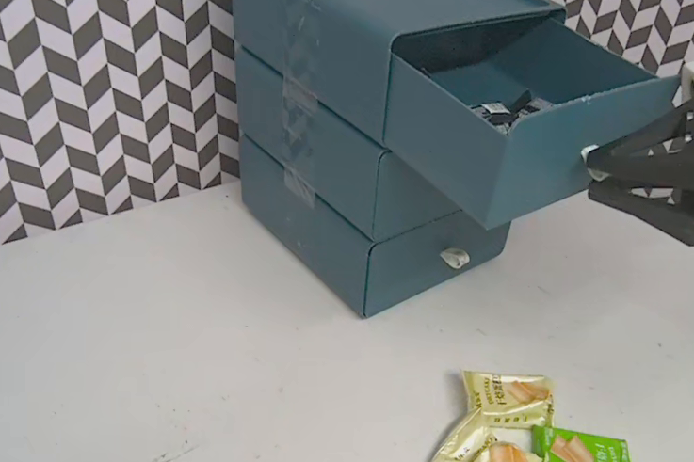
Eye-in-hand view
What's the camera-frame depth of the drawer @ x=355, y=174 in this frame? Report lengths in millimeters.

Approximately 490 millimeters.

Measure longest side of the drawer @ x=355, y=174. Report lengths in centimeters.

Approximately 21 centimeters.

